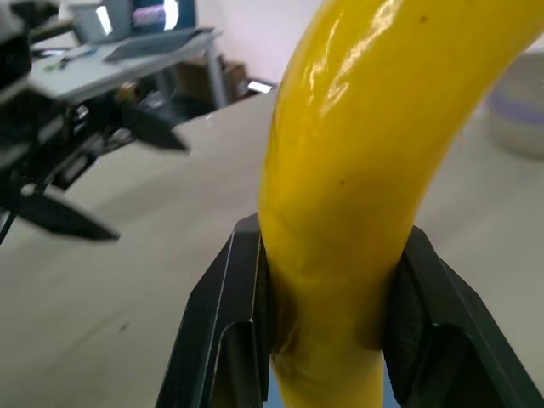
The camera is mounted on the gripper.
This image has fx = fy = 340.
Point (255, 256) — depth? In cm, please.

6.5 cm.

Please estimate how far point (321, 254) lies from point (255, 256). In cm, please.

1.3 cm.

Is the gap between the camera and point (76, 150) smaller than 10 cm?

No.

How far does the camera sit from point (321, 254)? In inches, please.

2.4 in.

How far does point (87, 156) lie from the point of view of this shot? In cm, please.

23.7 cm.

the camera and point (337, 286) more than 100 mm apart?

No.

